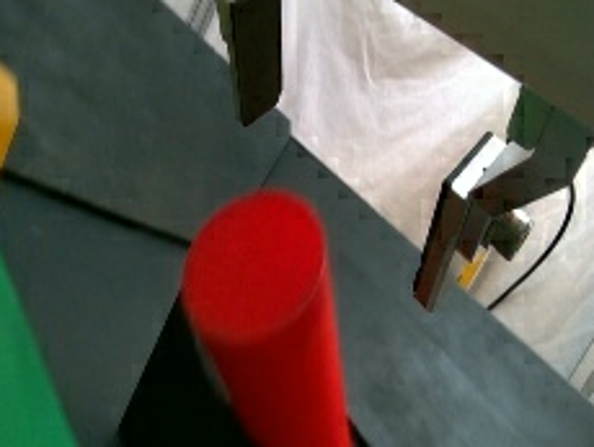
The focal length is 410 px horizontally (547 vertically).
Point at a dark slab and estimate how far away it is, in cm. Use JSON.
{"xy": [125, 109], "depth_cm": 40.7}
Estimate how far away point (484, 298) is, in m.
0.56
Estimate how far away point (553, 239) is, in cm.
50.3
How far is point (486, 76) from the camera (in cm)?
62.8
